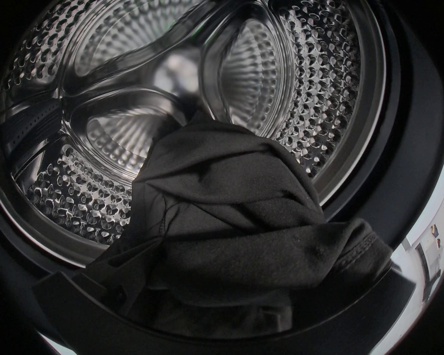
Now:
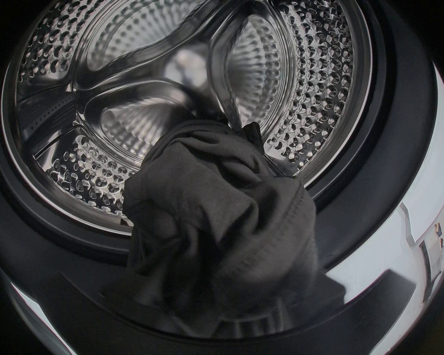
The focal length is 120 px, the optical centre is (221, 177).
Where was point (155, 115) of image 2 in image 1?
[143, 125]
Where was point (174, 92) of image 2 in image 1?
[163, 101]
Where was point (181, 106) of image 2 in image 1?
[170, 117]
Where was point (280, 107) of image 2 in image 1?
[276, 118]
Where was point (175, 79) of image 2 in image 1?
[164, 87]
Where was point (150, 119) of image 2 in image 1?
[138, 129]
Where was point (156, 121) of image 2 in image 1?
[144, 132]
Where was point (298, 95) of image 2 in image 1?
[296, 106]
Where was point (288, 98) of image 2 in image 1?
[284, 109]
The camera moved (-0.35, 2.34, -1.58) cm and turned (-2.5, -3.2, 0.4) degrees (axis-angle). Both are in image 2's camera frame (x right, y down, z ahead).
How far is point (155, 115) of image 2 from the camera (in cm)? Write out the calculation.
In image 1: (143, 125)
Lens distortion: too large to triangulate
Depth by eye ≈ 21.7 cm
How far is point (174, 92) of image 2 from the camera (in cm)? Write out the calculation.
In image 1: (163, 101)
Lens distortion: too large to triangulate
Depth by eye ≈ 18.9 cm
